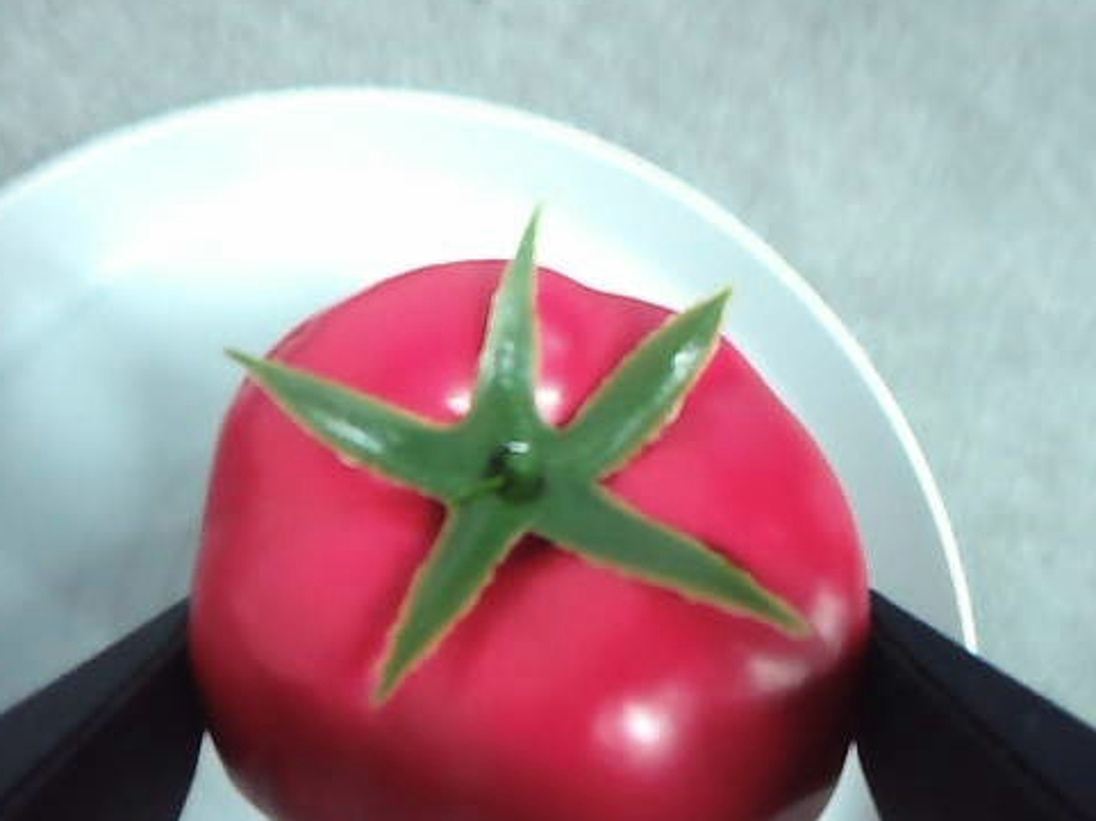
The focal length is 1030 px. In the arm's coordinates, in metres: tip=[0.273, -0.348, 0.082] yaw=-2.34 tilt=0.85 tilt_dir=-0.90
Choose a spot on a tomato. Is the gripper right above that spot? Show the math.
Tomato: at (526, 599)
Going straight down, the gripper lands at: (539, 617)
Error right in the image ≈ -0.006 m
Error up in the image ≈ -0.006 m
Image right, in the arm's axes = (cos(yaw), sin(yaw)) = (cos(-2.34), sin(-2.34)) = (-0.696, -0.718)
Image up, in the arm's axes = (-sin(yaw), cos(yaw)) = (0.718, -0.696)
Move = error right × image right + error up × image up = -0.006 × (-0.696, -0.718) + (-0.006) × (0.718, -0.696) = (0.000, 0.008) m
Target = tip + move = (0.273, -0.348) + (0.000, 0.008) = (0.273, -0.340) m
Distance to move = √(0.000² + 0.008²) = 0.008 m
Lined up (within 0.02 m)? 0.008 < 0.02, so yes
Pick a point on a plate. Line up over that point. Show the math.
Plate: at (17, 394)
Going straight down, the gripper lands at: (539, 617)
Error right in the image ≈ -0.081 m
Error up in the image ≈ 0.045 m
Image right, in the arm's axes = (cos(yaw), sin(yaw)) = (cos(-2.34), sin(-2.34)) = (-0.696, -0.718)
Image up, in the arm's axes = (-sin(yaw), cos(yaw)) = (0.718, -0.696)
Move = error right × image right + error up × image up = -0.081 × (-0.696, -0.718) + 0.045 × (0.718, -0.696) = (0.089, 0.027) m
Target = tip + move = (0.273, -0.348) + (0.089, 0.027) = (0.362, -0.321) m
Distance to move = √(0.089² + 0.027²) = 0.093 m
Already lined up (within 0.02 m)? 0.093 ≥ 0.02, so no
